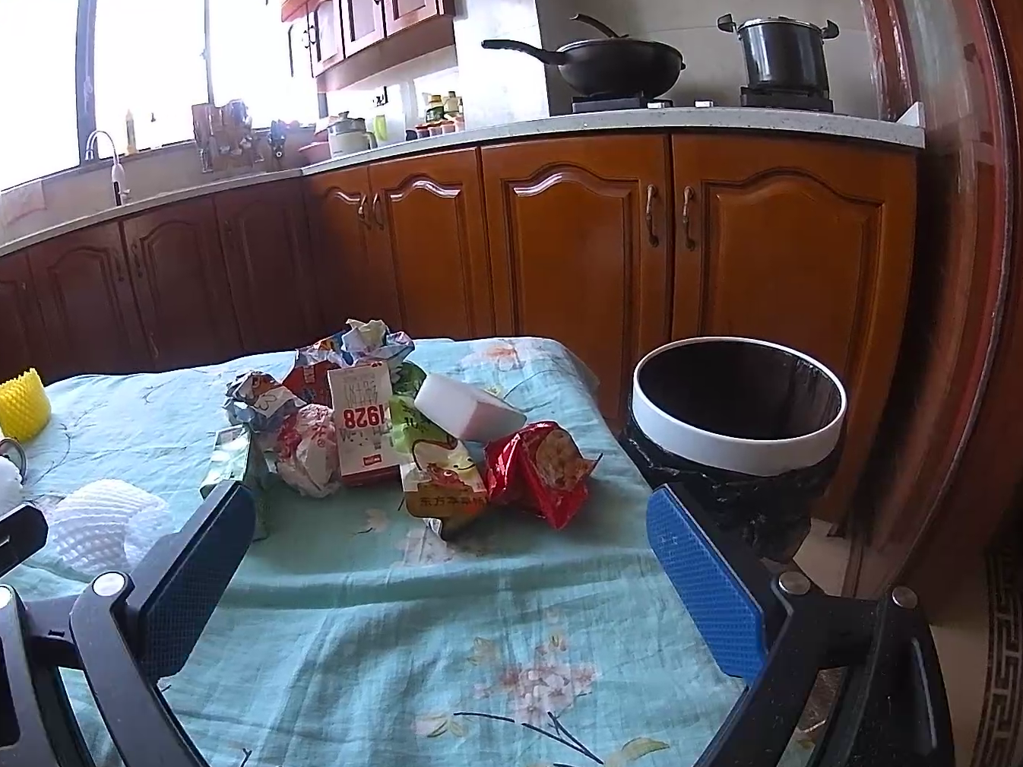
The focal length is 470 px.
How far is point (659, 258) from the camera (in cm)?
82.3
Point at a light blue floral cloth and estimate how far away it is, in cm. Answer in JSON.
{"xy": [368, 665], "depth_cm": 18.6}
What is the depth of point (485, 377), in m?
0.487
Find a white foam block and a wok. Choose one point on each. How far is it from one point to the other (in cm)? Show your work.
White foam block: at (466, 411), depth ≈ 30.8 cm
Wok: at (618, 64), depth ≈ 89.4 cm
Offset in the image plane ≈ 79.9 cm
Depth offset = 89.4 - 30.8 = 58.6 cm
Total distance = √(offset in the image plane² + depth offset²) = √(79.9² + 58.6²) = 99.1 cm
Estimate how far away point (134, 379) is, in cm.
60.2
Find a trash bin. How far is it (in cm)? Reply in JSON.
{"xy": [740, 422], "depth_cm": 44.4}
